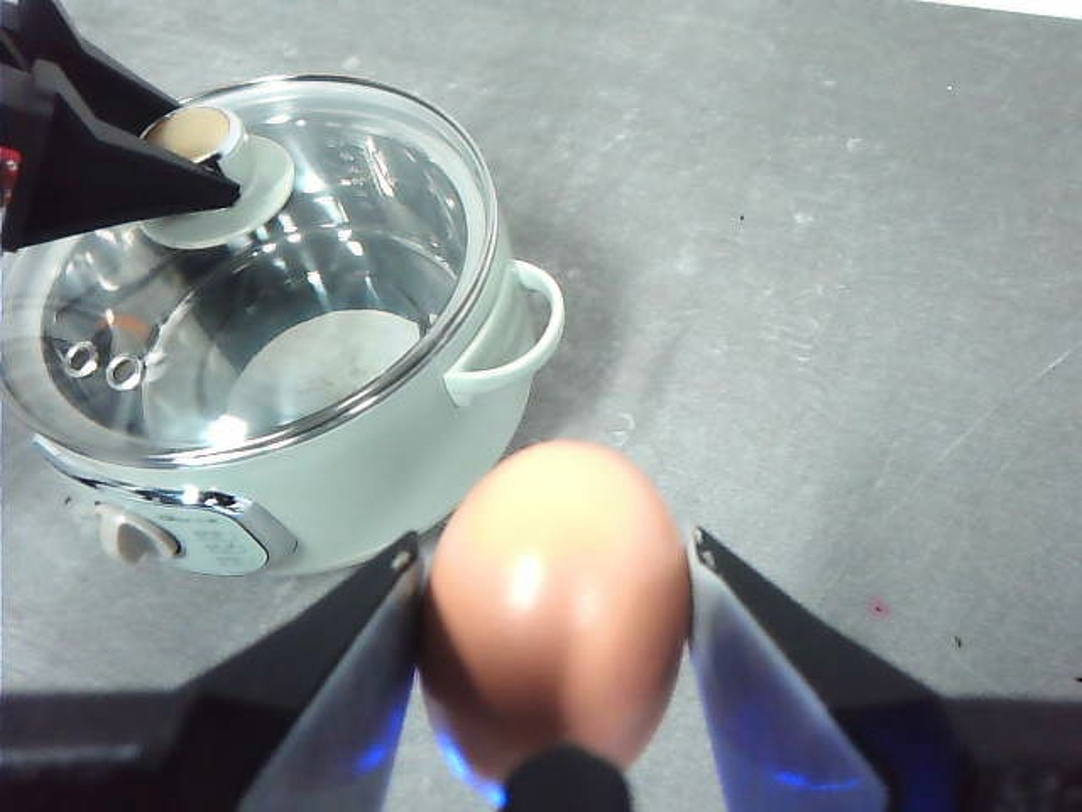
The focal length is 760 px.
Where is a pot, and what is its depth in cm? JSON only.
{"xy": [283, 376], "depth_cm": 44.1}
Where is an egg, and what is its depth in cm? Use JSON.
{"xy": [558, 596], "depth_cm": 10.2}
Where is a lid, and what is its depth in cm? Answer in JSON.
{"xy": [153, 354], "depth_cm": 43.2}
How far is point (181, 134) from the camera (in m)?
0.31
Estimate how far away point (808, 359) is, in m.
0.46
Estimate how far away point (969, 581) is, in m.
0.38
